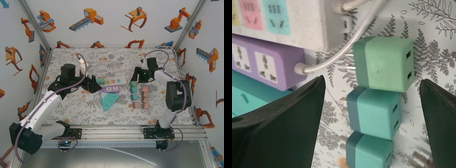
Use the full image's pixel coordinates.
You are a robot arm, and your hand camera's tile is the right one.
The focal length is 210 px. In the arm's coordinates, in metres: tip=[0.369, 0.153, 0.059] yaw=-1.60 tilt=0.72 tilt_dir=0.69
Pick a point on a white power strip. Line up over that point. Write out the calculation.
White power strip: pixel (272, 3)
Where the gripper would land: (385, 72)
Error right in the picture ≈ -0.116 m
Error up in the picture ≈ 0.048 m
Picture right, in the arm's axes = (cos(yaw), sin(yaw)) = (cos(-1.60), sin(-1.60)) = (-0.029, -1.000)
Picture up, in the arm's axes = (-sin(yaw), cos(yaw)) = (1.000, -0.029)
Move = error right × picture right + error up × picture up = -0.116 × (-0.029, -1.000) + 0.048 × (1.000, -0.029) = (0.051, 0.115) m
New position = tip + move = (0.369, 0.153) + (0.051, 0.115) = (0.420, 0.268) m
Distance to move = √(0.051² + 0.115²) = 0.126 m
Lined up to begin with (within 0.02 m)? 0.126 ≥ 0.02, so no
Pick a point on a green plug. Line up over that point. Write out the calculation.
Green plug: pixel (384, 64)
Where the gripper would land: (385, 72)
Error right in the picture ≈ -0.001 m
Error up in the picture ≈ 0.007 m
Picture right, in the arm's axes = (cos(yaw), sin(yaw)) = (cos(-1.60), sin(-1.60)) = (-0.029, -1.000)
Picture up, in the arm's axes = (-sin(yaw), cos(yaw)) = (1.000, -0.029)
Move = error right × picture right + error up × picture up = -0.001 × (-0.029, -1.000) + 0.007 × (1.000, -0.029) = (0.007, 0.001) m
New position = tip + move = (0.369, 0.153) + (0.007, 0.001) = (0.376, 0.154) m
Distance to move = √(0.007² + 0.001²) = 0.007 m
Lined up to begin with (within 0.02 m)? 0.007 < 0.02, so yes
